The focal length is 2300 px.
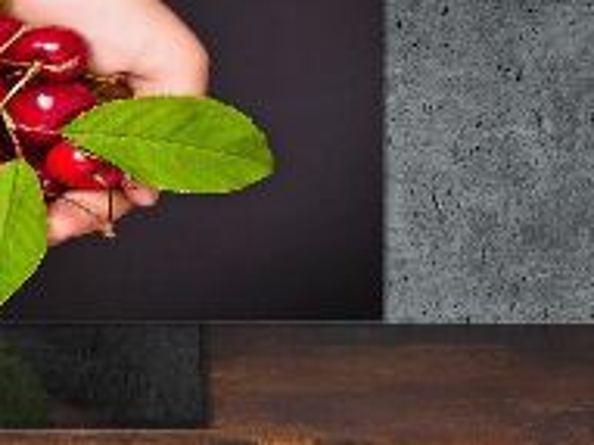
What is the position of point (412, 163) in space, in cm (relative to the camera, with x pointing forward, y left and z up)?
(245, -12, 6)

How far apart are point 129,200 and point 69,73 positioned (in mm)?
149

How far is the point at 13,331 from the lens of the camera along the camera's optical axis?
2.38 m

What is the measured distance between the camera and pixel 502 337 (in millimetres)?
2363

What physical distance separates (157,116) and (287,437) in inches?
25.8

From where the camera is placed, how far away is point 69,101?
242cm

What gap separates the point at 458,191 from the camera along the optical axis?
2.45 m

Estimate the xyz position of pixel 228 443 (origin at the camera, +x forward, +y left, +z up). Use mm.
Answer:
(1807, 54, -172)

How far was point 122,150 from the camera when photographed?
94.1 inches

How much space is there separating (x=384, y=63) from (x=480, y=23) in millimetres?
110

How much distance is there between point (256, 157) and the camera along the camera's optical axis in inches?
95.0

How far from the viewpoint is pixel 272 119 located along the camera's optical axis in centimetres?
243

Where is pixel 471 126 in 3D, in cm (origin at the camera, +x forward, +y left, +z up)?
(245, -18, 10)

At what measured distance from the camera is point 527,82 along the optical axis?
8.02 feet

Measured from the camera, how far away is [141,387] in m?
2.03
